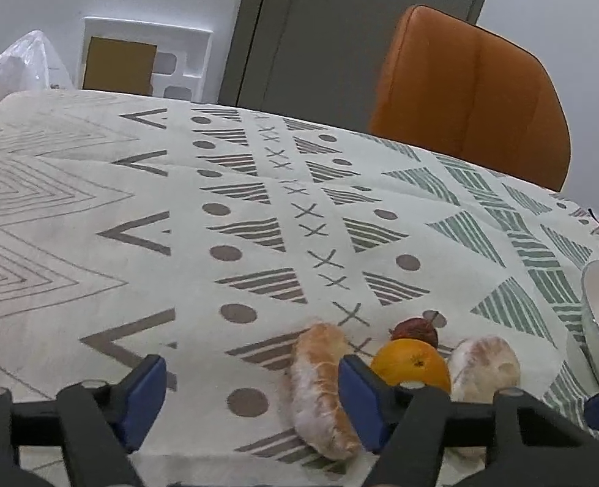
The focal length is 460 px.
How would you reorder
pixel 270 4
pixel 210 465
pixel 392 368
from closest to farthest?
pixel 210 465, pixel 392 368, pixel 270 4

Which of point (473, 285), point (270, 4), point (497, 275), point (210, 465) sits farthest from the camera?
point (270, 4)

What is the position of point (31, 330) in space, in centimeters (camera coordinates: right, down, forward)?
(-11.9, 3.9, 17.6)

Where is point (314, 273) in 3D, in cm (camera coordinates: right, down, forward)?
(0.9, 1.8, 26.8)

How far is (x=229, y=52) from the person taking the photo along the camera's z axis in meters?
1.511

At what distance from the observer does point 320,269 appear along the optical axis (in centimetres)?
27.3

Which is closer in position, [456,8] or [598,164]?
[598,164]

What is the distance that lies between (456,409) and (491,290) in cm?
23.8

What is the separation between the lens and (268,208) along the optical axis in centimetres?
30.7

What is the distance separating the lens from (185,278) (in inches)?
9.13

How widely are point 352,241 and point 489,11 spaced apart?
5.354ft

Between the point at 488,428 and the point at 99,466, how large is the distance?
0.079 metres

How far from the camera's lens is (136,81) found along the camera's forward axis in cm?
145.8

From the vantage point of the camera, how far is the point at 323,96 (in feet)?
5.489

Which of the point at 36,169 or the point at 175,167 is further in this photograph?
the point at 175,167

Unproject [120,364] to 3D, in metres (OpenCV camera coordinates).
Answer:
(-0.076, 0.052, 0.179)

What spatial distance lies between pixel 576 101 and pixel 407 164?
39.72 inches

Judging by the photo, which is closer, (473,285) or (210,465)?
(210,465)

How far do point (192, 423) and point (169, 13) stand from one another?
1546mm

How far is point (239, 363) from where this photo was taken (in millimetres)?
201

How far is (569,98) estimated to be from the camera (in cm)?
112.2

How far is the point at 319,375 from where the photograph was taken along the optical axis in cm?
18.9

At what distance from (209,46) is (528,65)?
1.092 m
